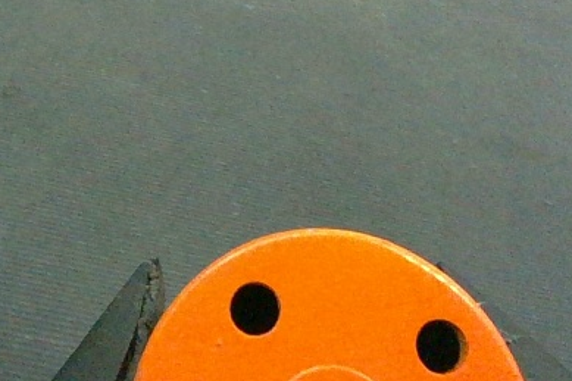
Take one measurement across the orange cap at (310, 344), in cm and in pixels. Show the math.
True size ~ 4.1 cm
Edges: (146, 344), (506, 344)
Size in pixels = 506 - 146 = 360 px
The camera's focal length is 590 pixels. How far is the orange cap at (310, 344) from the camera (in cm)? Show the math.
Distance from the camera = focal length * true size / size in pixels = 590 * 4.1 / 360 = 6.7 cm
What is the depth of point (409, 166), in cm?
32.6
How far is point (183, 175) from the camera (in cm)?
29.6
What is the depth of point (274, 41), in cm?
37.2
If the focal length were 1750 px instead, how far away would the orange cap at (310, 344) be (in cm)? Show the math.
Distance from the camera = focal length * true size / size in pixels = 1750 * 4.1 / 360 = 19.9 cm
